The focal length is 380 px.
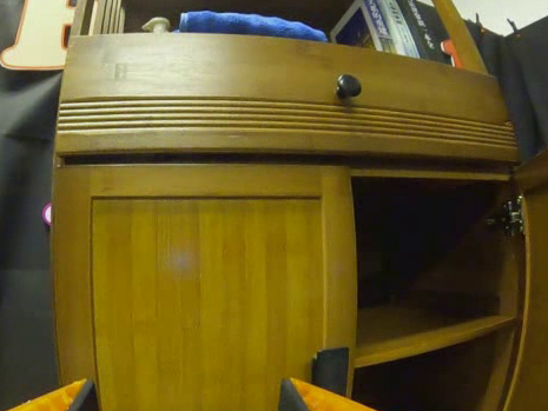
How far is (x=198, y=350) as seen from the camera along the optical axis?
29.8cm

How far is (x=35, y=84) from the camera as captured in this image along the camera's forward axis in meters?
0.605

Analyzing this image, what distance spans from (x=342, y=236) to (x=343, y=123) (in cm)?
12.4

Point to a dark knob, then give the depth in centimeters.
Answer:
(348, 87), 34.9 centimeters

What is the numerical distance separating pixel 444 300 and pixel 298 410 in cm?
53.0

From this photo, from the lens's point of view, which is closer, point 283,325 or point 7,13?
point 283,325

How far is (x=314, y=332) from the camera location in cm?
33.1

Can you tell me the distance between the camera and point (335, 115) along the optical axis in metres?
0.361

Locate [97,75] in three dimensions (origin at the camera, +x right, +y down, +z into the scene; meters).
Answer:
(-0.158, -0.139, 0.302)

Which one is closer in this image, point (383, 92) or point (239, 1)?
point (383, 92)

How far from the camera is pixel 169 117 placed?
313 mm

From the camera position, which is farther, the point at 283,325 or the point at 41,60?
the point at 41,60

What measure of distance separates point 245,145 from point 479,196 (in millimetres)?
381

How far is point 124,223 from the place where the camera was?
0.960 feet

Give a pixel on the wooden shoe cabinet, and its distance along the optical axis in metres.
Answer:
(263, 123), 0.336 metres

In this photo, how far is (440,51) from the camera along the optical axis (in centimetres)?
55.3

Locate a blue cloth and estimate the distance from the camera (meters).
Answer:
(245, 24), 0.380 meters

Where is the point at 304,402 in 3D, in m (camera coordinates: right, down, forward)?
(0.016, 0.086, 0.129)

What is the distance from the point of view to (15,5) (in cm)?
58.4

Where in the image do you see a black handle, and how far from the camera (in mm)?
[330, 369], 296 mm

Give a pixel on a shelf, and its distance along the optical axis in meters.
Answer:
(428, 329), 0.450 meters

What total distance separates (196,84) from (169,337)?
25.9cm
